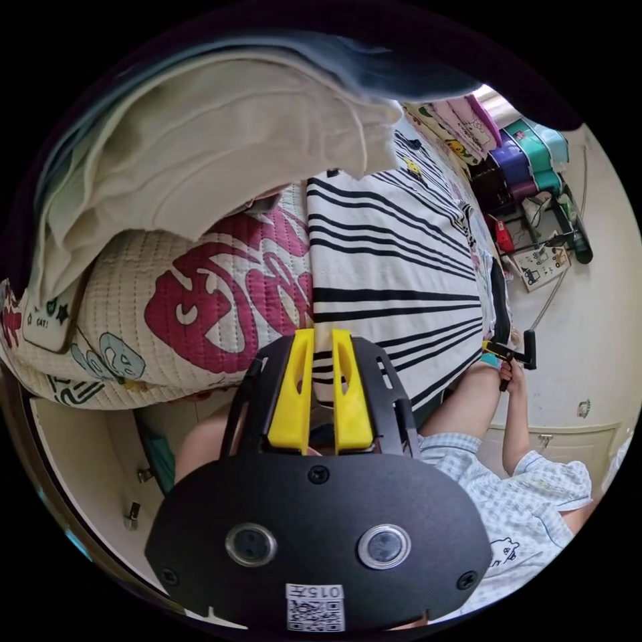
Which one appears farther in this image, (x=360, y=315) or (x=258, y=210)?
(x=360, y=315)

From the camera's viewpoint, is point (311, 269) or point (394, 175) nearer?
point (311, 269)

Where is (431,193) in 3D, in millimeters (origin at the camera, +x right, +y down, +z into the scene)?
(317, -390, 411)

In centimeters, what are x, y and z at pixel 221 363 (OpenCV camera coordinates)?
(-9.8, 3.5, 16.2)

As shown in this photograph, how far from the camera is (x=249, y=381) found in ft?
0.27

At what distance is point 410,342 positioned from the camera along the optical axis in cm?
28.2

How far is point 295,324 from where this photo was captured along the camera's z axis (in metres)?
0.20

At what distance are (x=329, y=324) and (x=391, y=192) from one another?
0.31m

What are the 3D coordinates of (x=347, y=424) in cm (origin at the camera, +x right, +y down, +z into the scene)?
(0.9, 3.8, 6.6)

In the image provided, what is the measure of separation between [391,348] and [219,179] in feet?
0.86

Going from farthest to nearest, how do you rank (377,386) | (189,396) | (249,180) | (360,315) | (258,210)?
(189,396), (360,315), (258,210), (377,386), (249,180)

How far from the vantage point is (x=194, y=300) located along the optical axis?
0.467 ft

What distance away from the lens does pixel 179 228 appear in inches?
1.99

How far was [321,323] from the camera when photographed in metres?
0.20

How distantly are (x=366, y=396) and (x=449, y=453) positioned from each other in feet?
1.83

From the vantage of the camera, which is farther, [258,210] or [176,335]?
[258,210]

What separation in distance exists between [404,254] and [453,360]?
10.65 inches

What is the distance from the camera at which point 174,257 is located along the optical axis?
0.439 feet

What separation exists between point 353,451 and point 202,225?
3.93 inches

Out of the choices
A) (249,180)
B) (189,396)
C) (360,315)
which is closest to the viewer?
(249,180)

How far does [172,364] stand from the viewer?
0.14 meters

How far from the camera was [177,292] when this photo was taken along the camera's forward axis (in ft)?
0.44

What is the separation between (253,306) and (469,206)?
1020 mm
